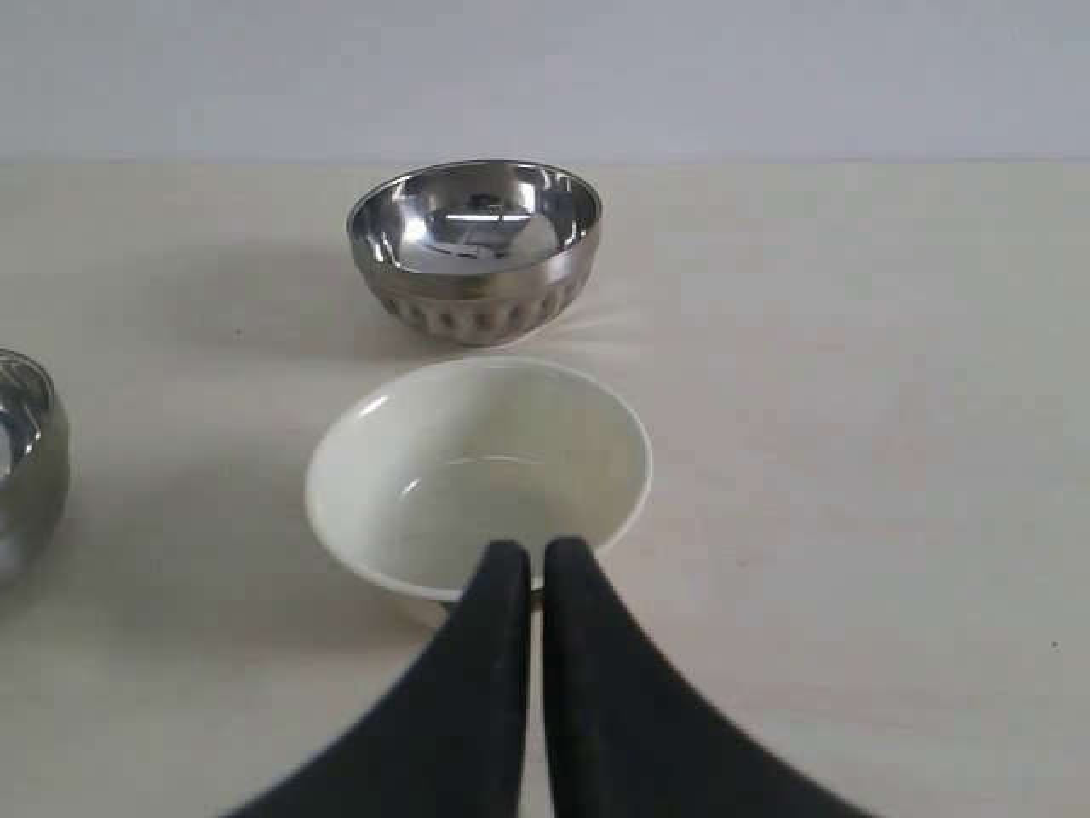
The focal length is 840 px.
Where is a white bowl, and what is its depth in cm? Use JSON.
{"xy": [479, 471], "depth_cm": 37.8}
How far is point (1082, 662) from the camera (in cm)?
29.2
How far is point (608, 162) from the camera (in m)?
0.67
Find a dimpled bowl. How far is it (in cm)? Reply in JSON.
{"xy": [474, 249], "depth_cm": 49.4}
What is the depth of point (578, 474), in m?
0.35
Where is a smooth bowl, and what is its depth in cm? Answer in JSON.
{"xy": [26, 460], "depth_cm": 31.4}
